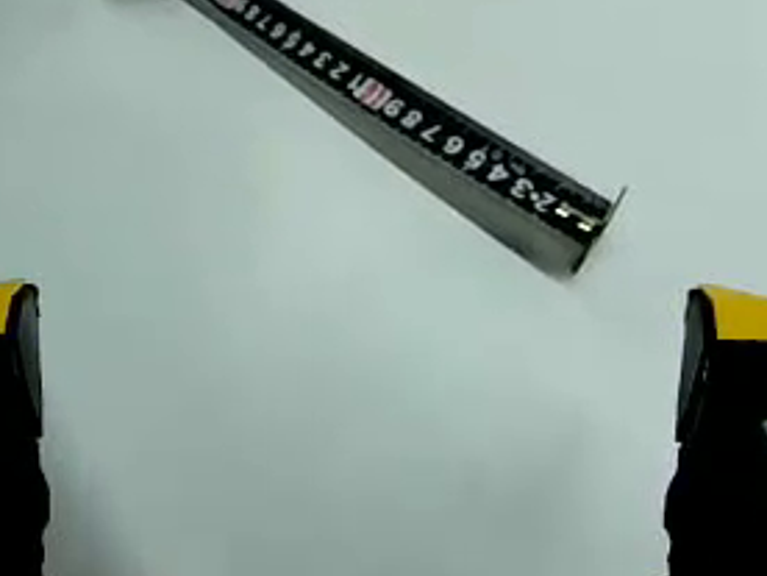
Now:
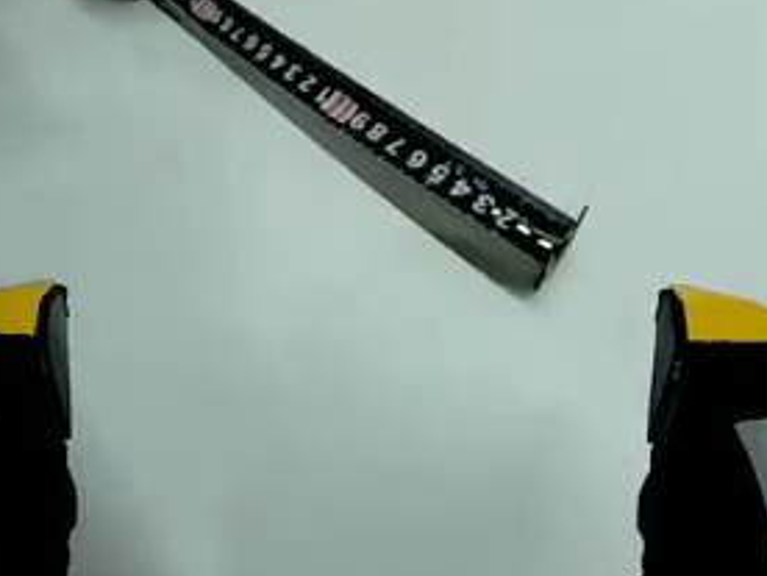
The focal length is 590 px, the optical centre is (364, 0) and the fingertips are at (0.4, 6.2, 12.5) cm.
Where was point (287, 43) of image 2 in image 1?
[316, 31]
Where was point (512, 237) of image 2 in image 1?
[552, 220]
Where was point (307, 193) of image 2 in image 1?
[333, 179]
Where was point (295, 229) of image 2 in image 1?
[330, 215]
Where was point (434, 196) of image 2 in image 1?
[472, 180]
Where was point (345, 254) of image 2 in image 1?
[381, 239]
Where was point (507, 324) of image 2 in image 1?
[542, 306]
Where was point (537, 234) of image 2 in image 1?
[576, 217]
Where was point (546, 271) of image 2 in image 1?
[585, 252]
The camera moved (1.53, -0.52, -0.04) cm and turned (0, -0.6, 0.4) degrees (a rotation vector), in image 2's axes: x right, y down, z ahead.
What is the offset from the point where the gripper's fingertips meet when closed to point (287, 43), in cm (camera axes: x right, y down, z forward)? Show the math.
Same point in image 1: (316, 31)
Lens distortion: small
With the camera's turn undone = (316, 31) rotated by (0, 0.6, -0.4) degrees = (322, 31)
Shift in x = 322 − 287 = 35 px
Pixels from centre = 322 − 364 = -42 px
Depth = (focal length × move right − pixels from centre × move ahead) / shift = (590 × 1.53 − (-42) × (-0.04)) / 35 = (902.7 − 1.68) / 35 = 901.02 / 35 = 25.7 cm
Right of the camera = (x − centre x) × depth / focal length = (287 − 364) × 25.7 / 590 = -3.4 cm
Down from the camera = (y − centre y) × depth / focal length = (43 − 0) × 25.7 / 590 = 1.9 cm
From the fingertips = (right, down, depth) − fingertips = (-3.4, 1.9, 25.7) − (0.4, 6.2, 12.5) = (-3.8, -4.3, 13.2) cm
Is that point where the fingertips would close? no
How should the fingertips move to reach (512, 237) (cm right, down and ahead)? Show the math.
Same point in image 1: (552, 220)
Lens distortion: too large to triangulate
Depth by eye ≈ 17.1 cm
Right of the camera ≈ 4.7 cm
Down from the camera ≈ 7.4 cm
From the fingertips = (right, down, depth) − fingertips = (4.7, 7.4, 17.1) − (0.4, 6.2, 12.5) = (4.3, 1.2, 4.6) cm
Is that point where the fingertips would close? no
